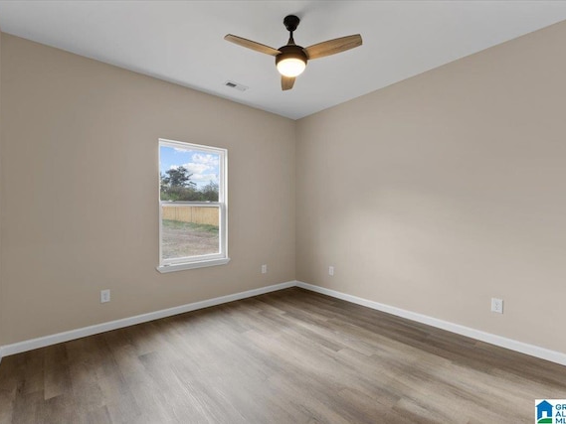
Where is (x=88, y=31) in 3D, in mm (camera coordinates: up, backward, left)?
(1560, -2472, 1681)

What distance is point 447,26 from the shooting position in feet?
7.96

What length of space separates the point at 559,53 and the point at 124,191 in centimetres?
419

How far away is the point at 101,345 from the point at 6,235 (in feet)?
4.14

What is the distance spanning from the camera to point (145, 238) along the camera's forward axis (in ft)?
10.7

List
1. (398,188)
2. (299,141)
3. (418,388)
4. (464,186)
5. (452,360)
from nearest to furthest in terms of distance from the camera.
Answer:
1. (418,388)
2. (452,360)
3. (464,186)
4. (398,188)
5. (299,141)

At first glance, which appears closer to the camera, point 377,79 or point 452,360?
point 452,360

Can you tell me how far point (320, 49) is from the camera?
225 cm

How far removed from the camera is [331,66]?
3.06m

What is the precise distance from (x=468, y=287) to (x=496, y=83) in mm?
1970

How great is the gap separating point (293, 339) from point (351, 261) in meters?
1.52

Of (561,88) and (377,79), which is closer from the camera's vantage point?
(561,88)

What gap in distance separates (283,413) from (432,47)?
3275 mm

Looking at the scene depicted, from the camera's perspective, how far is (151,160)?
329cm

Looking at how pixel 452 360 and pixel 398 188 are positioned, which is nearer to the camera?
pixel 452 360

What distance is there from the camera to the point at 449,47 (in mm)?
2723

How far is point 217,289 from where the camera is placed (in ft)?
12.7

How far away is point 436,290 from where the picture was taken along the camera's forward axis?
314 centimetres

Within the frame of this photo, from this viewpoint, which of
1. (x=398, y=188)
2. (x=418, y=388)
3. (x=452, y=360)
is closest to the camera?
(x=418, y=388)

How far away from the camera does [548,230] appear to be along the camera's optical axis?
96.9 inches

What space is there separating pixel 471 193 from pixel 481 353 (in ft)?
4.84

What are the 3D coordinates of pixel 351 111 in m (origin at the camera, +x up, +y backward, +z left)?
(1.38, -3.98, -0.94)

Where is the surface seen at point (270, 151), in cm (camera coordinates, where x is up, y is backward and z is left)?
(94, -449, 20)
